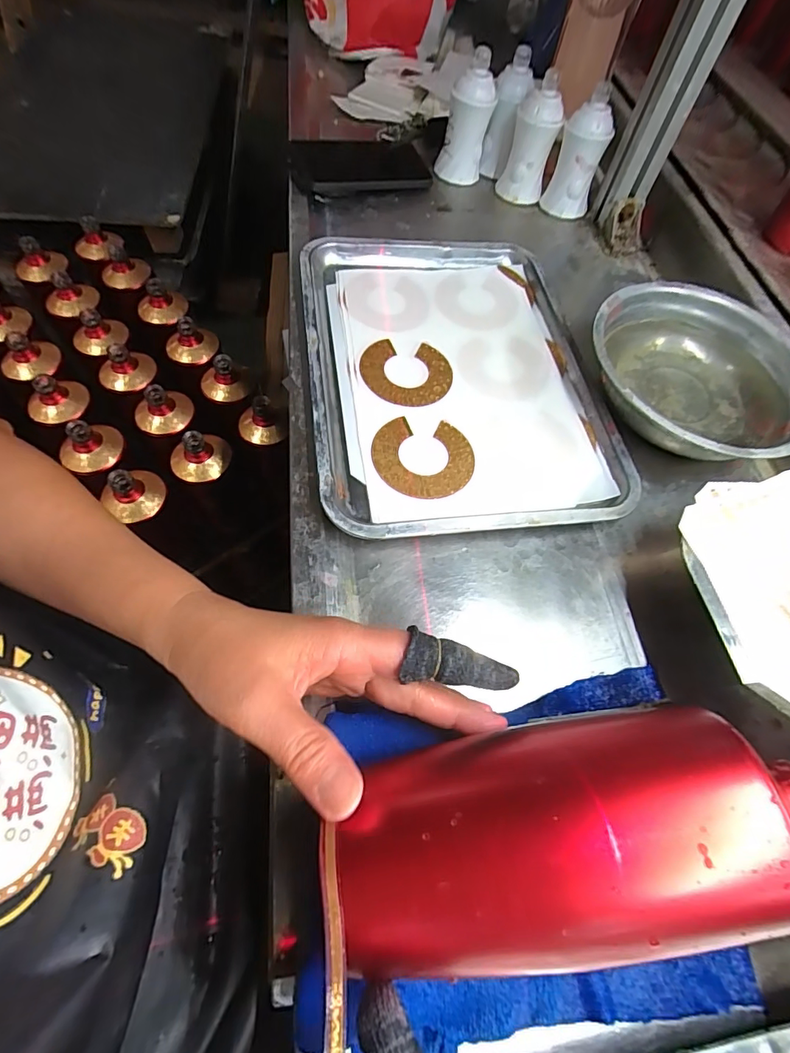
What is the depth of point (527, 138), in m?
0.536
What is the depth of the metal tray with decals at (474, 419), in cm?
42.1
